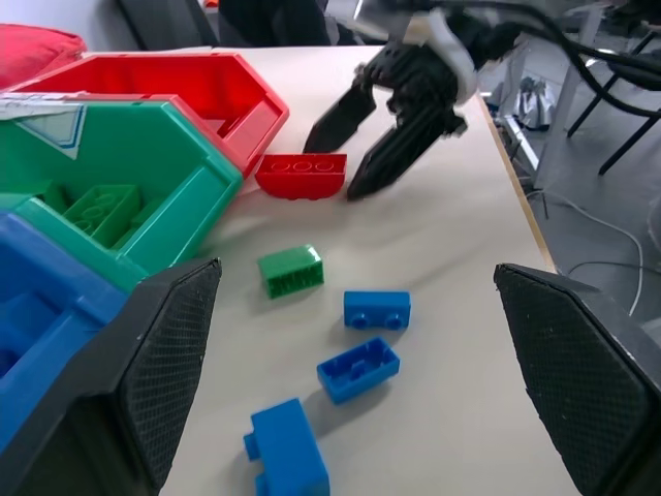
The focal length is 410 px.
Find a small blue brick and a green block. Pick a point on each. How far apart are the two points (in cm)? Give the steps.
Small blue brick: at (366, 366), depth: about 17.8 cm
Green block: at (290, 271), depth: about 22.4 cm
Difference across the image: about 5.4 cm
Depth difference = 22.4 - 17.8 = 4.6 cm
Straight-line distance = sqrt(difference across the image^2 + depth difference^2) = sqrt(5.4^2 + 4.6^2) = 7.1 cm
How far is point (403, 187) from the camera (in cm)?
30.8
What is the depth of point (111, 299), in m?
0.169
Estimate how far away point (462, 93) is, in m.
0.261
